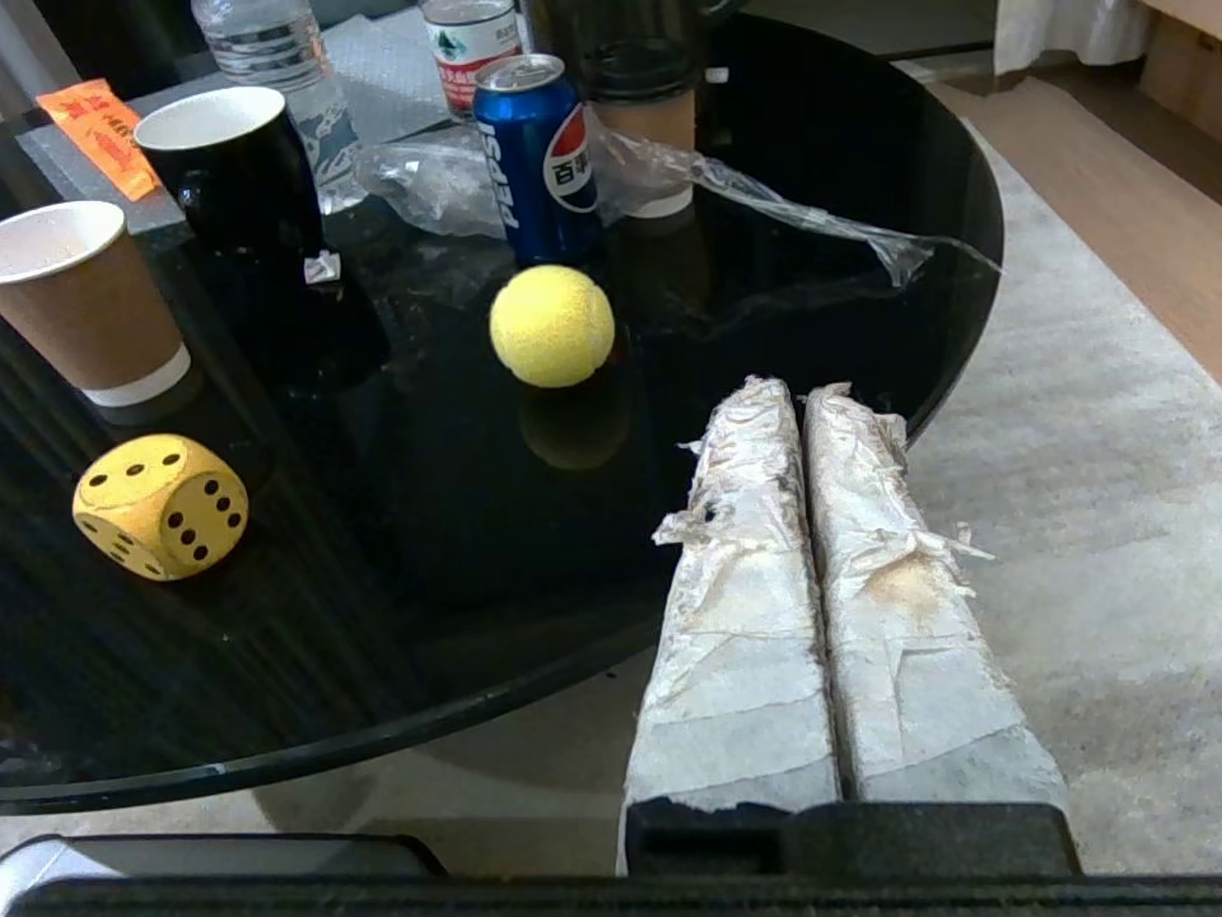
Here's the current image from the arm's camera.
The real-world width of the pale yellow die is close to 6.8 cm.
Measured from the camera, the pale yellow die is 35.5 cm away.
